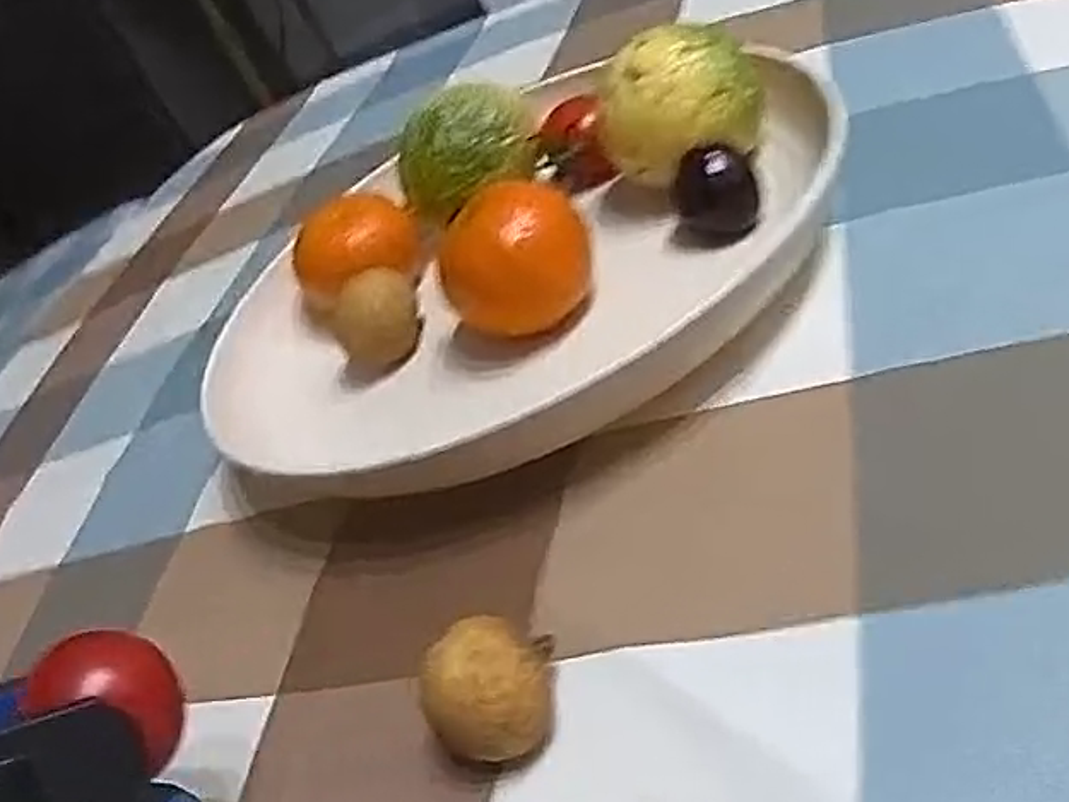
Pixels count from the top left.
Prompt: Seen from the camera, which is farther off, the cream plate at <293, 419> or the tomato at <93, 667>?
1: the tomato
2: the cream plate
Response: 2

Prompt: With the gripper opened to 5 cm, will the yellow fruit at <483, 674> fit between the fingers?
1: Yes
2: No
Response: 1

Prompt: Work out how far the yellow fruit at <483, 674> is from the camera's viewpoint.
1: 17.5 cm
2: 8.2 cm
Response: 1

